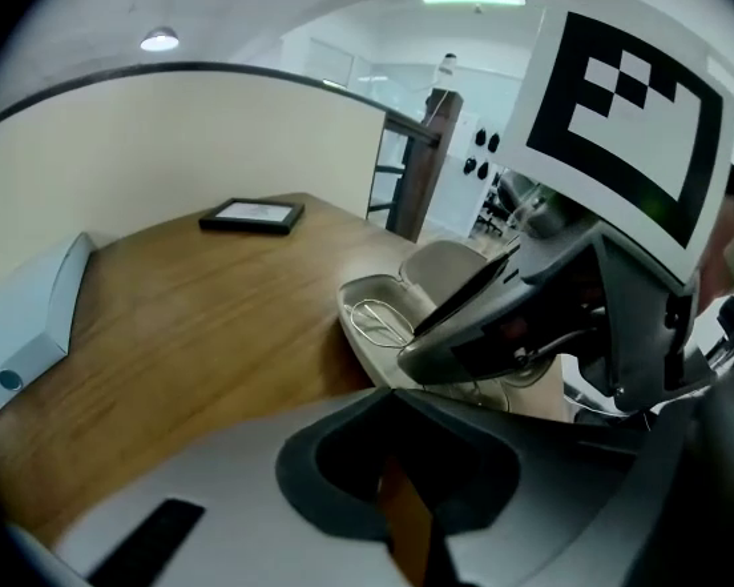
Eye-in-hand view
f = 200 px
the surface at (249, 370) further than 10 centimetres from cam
yes
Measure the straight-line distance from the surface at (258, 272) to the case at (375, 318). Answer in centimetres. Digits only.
14.6
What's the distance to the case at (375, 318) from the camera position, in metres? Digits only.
0.192
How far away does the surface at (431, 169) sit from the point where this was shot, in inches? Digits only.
41.0
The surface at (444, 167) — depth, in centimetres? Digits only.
251.0
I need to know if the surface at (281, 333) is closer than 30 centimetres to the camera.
yes
